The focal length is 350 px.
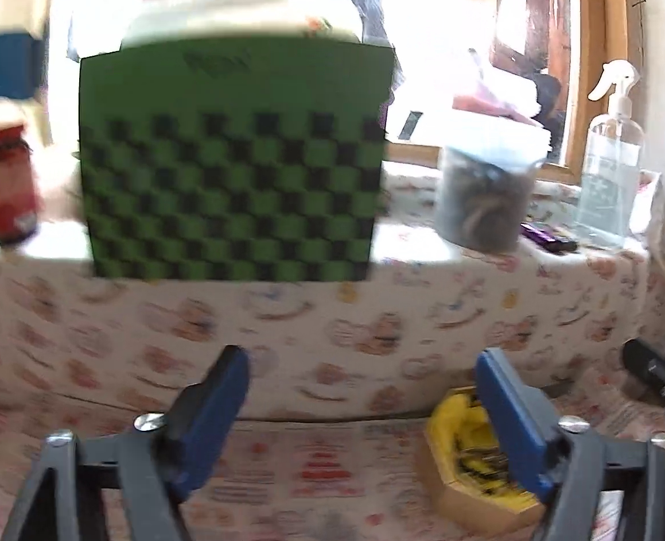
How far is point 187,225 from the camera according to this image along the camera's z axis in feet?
0.565

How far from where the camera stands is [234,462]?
0.227m

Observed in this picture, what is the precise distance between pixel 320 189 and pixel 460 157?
13.0 cm

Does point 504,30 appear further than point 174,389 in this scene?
Yes

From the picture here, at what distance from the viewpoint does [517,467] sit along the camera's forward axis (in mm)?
73

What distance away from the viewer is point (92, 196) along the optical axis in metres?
0.156

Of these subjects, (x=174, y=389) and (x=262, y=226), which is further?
(x=174, y=389)

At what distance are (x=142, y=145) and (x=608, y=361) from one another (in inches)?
18.29

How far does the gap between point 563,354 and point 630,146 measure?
23.4cm

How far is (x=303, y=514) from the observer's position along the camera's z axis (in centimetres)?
19.0

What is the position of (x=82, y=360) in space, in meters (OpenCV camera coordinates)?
(-0.204, 0.075, 0.228)

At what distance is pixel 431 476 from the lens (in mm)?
200

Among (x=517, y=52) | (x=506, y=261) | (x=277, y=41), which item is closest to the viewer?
(x=277, y=41)

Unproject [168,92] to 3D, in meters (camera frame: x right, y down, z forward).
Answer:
(-0.080, -0.083, 0.140)

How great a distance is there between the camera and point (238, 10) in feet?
0.511

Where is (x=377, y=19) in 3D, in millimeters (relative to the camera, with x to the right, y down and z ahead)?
(72, -445, 506)

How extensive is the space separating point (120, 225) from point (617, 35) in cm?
59.6

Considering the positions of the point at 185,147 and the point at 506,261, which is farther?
the point at 506,261

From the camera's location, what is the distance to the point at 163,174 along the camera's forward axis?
158mm

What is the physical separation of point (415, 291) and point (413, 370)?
0.072 metres

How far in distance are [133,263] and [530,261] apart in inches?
10.92

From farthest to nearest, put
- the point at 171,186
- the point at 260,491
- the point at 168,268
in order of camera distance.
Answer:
the point at 260,491
the point at 168,268
the point at 171,186

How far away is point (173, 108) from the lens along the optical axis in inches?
5.65
